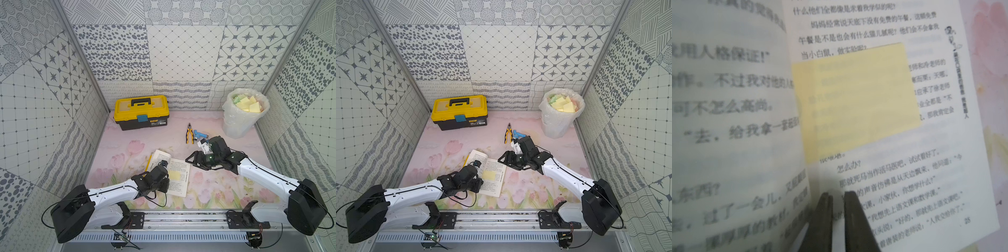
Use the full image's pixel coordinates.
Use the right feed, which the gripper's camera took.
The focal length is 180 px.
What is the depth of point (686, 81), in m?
0.064
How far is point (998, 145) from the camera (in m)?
0.147
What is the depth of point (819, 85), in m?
0.106
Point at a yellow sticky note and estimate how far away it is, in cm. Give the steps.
Position in the image: (857, 99)
Opposite edges: (846, 54), (864, 144)
Apparent size = sqrt((864 - 846)^2 + (144 - 54)^2) = 92 px
Real size ≈ 5.4 cm
Distance from the camera = focal length * real size / apparent size = 180 * 5.4 / 92 = 10.6 cm
